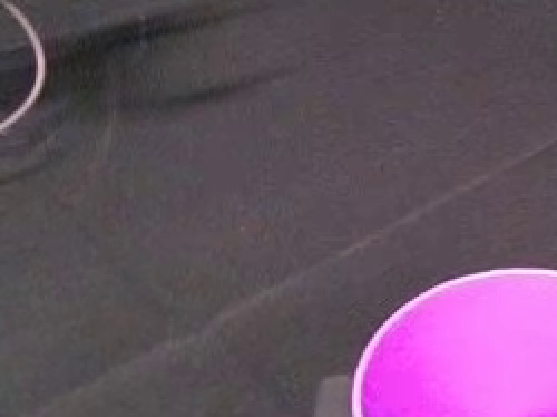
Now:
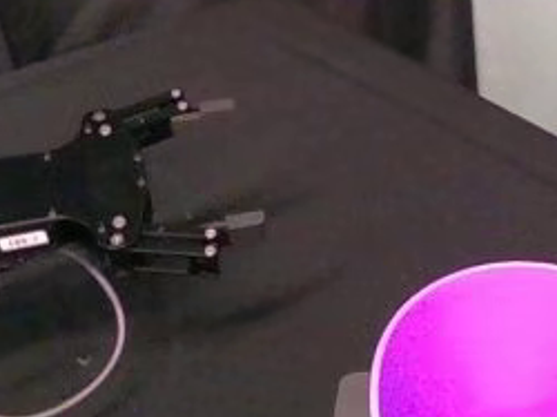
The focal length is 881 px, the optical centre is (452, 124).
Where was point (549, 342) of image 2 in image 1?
moved
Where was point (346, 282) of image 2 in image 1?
[314, 70]
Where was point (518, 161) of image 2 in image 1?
out of view
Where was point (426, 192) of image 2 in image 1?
[411, 1]
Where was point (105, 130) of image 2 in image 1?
out of view
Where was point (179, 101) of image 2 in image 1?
out of view
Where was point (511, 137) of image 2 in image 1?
out of view
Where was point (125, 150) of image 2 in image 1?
out of view
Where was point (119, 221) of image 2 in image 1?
out of view
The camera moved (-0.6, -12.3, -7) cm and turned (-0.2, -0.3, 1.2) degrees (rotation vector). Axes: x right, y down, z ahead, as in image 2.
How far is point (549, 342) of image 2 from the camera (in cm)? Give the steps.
Same point in image 1: it moved, so can't triangulate
Estimated depth ≈ 16.6 cm
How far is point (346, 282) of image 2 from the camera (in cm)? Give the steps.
Same point in image 1: (314, 70)
Lens distortion: small
Without the rotation = (314, 70) rotated by (0.2, 0.3, -1.2) degrees = (318, 70)
Disparity in y = 70 - 282 = -212 px
Pixels from centre = 70 - 124 = -54 px
Depth = (focal length * move down - pixels from centre * move ahead) / disparity = (881 * (-12.3) - (-54) * (-7)) / (-212) = (-10836.3 - 378) / (-212) = -11214.3 / (-212) = 52.9 cm
